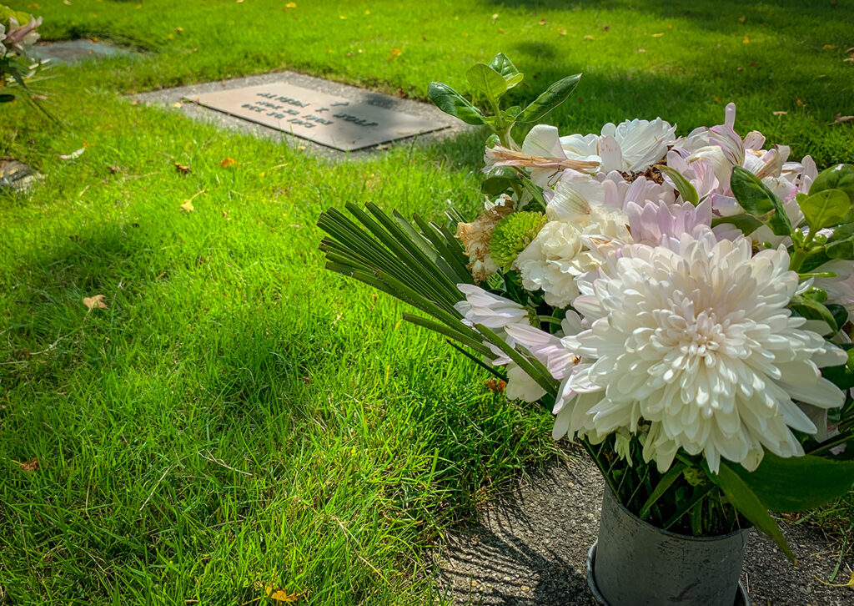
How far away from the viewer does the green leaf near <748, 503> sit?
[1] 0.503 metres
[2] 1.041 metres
[1]
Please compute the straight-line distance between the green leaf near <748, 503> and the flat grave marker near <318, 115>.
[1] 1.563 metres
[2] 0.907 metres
[1]
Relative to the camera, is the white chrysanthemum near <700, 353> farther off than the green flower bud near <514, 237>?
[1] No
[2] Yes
[1]
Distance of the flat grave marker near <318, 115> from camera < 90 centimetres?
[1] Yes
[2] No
[2]
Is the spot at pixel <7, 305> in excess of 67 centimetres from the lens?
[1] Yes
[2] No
[1]
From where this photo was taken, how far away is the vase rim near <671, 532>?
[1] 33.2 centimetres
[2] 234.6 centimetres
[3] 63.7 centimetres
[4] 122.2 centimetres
[3]
